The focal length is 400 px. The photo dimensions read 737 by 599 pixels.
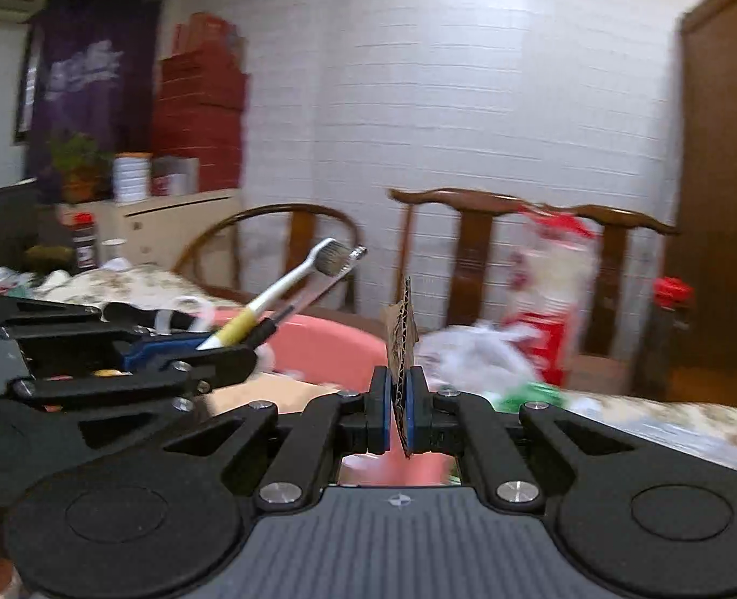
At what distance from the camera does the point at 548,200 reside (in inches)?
52.19

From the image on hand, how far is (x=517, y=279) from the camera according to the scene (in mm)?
596

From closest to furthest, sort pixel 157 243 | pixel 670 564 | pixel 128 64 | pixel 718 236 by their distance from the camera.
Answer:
1. pixel 670 564
2. pixel 718 236
3. pixel 157 243
4. pixel 128 64

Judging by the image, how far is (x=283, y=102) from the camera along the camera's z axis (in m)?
1.570

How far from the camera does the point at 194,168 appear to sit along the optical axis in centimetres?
139.4

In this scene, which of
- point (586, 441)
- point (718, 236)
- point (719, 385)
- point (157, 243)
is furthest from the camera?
point (157, 243)

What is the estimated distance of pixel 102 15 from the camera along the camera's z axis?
3.870 ft

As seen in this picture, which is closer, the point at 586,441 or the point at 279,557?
the point at 279,557

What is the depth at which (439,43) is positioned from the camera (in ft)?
4.146

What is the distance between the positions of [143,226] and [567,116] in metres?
1.525

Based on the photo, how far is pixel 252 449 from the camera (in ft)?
0.249

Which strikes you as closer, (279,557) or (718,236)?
(279,557)

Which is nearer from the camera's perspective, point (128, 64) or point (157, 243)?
point (157, 243)

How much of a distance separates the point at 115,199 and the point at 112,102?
2.088 feet

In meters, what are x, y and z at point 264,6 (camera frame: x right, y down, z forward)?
(-0.506, -1.310, 1.445)

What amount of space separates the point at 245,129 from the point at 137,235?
0.761m

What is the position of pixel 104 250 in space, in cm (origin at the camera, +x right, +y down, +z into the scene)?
(-72.5, -12.1, 93.1)

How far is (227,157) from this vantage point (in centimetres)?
158.7

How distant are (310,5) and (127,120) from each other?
982mm

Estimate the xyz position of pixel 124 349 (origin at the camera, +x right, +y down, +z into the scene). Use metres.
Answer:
(-0.111, 0.024, 0.159)

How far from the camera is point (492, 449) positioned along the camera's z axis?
7.0 centimetres

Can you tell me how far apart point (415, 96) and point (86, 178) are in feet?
4.173

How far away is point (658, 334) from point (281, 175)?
5.068 ft
